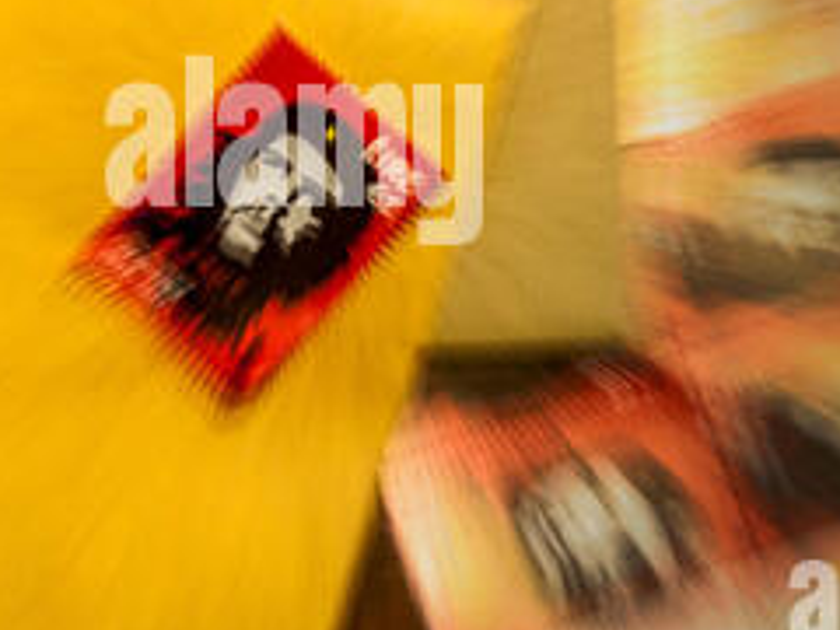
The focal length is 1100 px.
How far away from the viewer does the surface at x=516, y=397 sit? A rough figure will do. 13 cm
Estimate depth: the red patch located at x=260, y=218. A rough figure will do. 13 cm
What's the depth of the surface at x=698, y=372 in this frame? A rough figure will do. 13 cm
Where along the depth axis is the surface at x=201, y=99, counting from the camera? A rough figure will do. 13 cm
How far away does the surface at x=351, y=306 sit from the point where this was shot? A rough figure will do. 13 cm
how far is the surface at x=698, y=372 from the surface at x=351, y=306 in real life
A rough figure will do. 4 cm
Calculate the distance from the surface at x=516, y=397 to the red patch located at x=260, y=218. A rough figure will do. 4 cm
